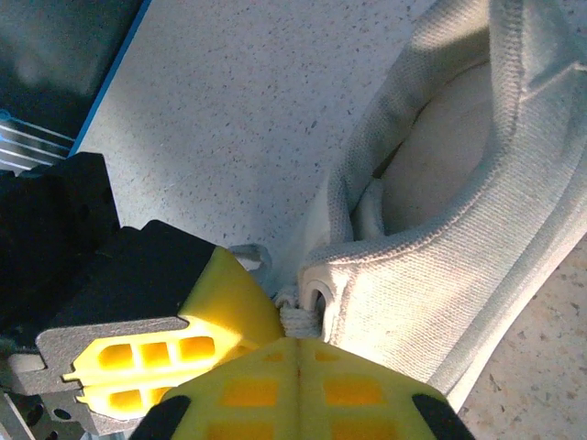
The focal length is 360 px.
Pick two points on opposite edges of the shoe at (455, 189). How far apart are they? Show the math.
Physical size ≈ 9.0 cm
Edge pixels: (355, 128), (564, 256)
Apparent size = sqrt((564 - 355)^2 + (256 - 128)^2) = 245 px
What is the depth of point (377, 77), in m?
0.215
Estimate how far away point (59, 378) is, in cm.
10.6
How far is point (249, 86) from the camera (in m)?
0.295
